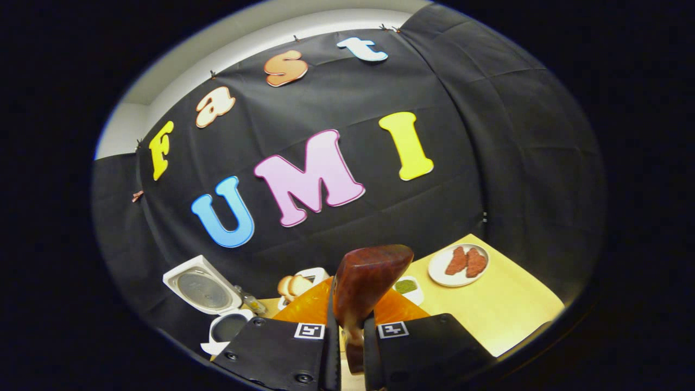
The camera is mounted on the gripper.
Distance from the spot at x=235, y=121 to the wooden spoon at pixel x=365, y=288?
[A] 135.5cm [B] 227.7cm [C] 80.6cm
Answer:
C
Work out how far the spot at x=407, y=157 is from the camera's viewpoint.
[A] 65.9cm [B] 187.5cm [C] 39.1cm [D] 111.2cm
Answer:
A
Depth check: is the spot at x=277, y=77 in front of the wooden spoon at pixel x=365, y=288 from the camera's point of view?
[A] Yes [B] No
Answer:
B
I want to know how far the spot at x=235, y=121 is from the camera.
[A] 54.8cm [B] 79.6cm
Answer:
A
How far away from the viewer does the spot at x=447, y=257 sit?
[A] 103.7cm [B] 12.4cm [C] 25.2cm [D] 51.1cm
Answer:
D
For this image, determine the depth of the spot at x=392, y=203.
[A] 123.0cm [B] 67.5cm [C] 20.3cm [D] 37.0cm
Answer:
B
